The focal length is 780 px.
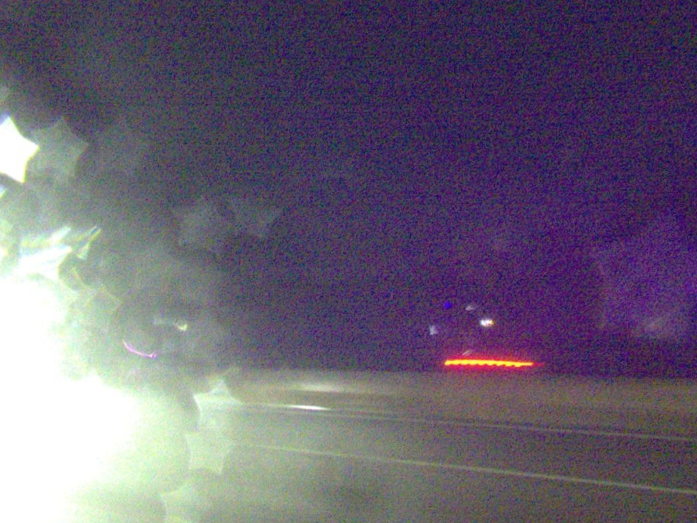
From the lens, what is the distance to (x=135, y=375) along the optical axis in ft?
61.7

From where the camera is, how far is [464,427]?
1348cm

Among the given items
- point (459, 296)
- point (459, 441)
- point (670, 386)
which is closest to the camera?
point (459, 441)

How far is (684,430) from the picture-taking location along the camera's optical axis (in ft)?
39.1

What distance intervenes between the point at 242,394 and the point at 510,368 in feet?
18.5

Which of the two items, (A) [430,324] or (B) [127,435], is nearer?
(B) [127,435]

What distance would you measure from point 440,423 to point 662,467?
484cm

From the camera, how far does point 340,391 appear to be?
50.8ft

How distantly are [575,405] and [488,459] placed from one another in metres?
4.12

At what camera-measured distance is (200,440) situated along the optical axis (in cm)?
1092

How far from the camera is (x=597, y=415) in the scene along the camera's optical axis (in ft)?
41.9

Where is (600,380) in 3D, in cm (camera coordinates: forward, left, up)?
(1297, -394, -187)

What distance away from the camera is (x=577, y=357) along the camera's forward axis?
1320 cm

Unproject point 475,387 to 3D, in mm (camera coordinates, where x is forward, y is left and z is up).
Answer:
(14026, -2182, -2167)

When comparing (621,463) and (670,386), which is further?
(670,386)

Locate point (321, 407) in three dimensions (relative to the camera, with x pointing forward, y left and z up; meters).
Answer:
(15.44, 0.55, -2.81)

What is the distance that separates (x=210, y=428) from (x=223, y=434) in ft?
3.50

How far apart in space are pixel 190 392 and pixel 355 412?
4.62 metres

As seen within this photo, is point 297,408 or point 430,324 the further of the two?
point 430,324

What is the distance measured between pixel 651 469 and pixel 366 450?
3.24 metres

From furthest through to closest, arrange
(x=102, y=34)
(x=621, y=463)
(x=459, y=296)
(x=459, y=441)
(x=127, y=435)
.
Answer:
(x=459, y=296) → (x=127, y=435) → (x=459, y=441) → (x=621, y=463) → (x=102, y=34)

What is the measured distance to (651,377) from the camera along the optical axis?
12.5 m

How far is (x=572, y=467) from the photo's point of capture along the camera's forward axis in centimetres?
882
